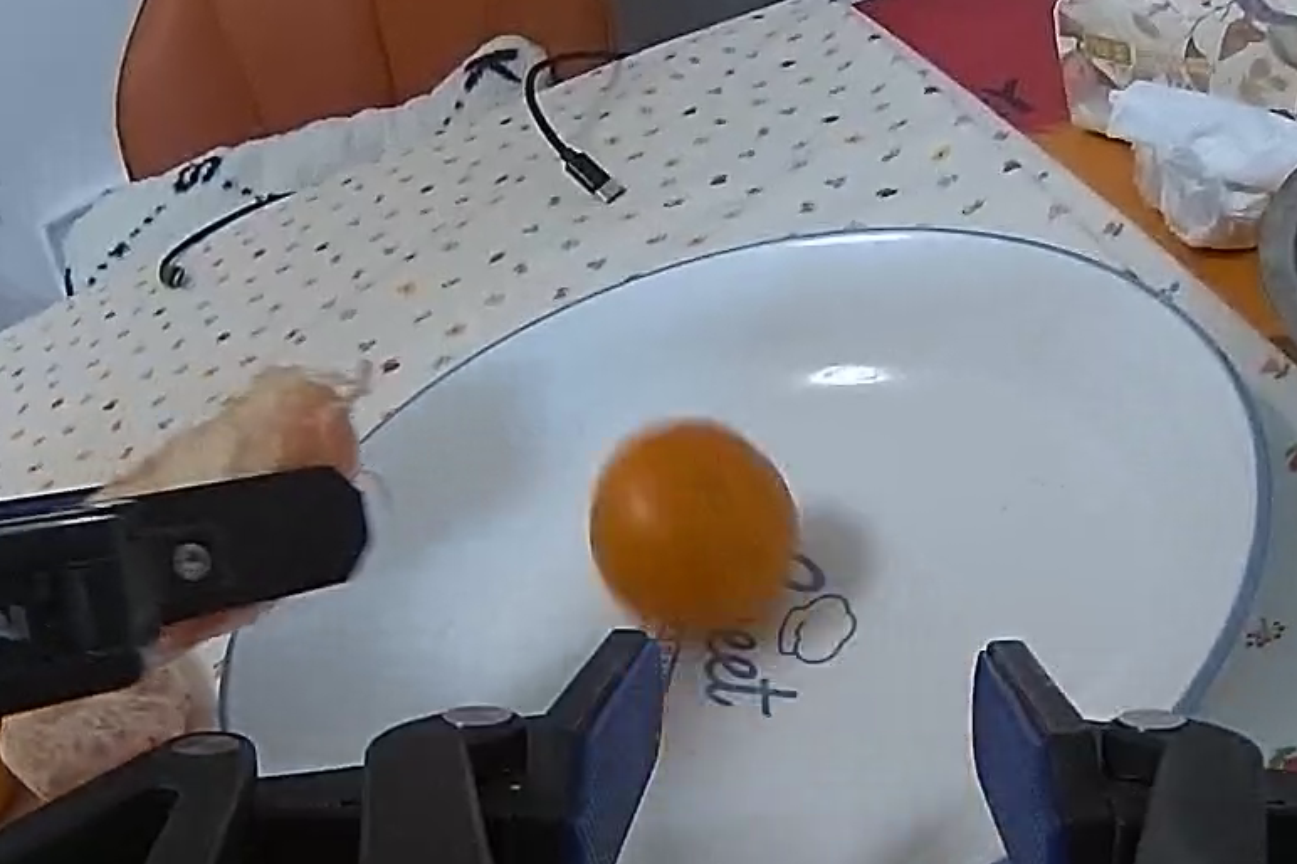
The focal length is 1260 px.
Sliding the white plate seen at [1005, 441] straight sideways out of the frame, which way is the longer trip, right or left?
left

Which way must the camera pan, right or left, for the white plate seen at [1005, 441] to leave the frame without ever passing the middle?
left

